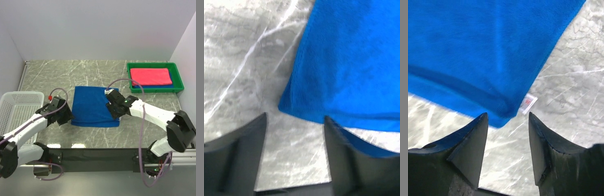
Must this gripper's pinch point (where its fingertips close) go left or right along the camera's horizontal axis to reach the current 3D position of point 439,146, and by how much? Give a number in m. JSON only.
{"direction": "left", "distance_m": 0.032}

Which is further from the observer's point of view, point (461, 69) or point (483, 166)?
point (483, 166)

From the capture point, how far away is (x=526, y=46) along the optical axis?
177 mm

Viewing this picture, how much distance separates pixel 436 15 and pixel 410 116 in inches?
5.20

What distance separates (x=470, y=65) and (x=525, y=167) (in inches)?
7.31

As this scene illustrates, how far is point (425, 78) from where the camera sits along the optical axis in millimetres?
190

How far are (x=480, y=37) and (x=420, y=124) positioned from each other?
142 millimetres

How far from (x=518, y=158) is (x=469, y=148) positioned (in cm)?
17.8

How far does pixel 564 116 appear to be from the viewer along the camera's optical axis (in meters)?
0.224

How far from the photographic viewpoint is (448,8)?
158 millimetres

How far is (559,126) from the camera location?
23.1 cm

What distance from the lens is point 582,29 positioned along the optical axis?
175 millimetres

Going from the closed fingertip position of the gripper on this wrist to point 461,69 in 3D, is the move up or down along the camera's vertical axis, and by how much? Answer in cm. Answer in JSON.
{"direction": "up", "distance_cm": 5.0}

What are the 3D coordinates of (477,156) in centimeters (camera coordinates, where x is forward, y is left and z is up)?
(11.4, 2.0, -4.1)

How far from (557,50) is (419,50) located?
0.501ft

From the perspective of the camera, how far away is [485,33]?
0.556 ft

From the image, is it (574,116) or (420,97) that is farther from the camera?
(574,116)

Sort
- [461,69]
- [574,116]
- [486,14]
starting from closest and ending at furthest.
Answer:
[486,14] < [461,69] < [574,116]

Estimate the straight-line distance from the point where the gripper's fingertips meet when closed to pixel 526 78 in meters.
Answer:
0.066

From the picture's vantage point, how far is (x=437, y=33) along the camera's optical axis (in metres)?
0.167

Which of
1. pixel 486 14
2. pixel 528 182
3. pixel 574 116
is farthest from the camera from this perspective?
pixel 528 182

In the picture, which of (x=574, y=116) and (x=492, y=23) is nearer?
(x=492, y=23)

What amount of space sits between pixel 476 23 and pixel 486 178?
23.8 centimetres

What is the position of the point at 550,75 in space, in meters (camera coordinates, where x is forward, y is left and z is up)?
(0.197, -0.055, 0.028)

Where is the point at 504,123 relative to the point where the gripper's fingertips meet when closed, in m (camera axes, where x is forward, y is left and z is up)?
(0.073, 0.003, -0.017)

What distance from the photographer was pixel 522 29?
169mm

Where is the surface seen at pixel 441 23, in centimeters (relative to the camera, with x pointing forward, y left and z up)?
(16.3, 6.6, 7.5)
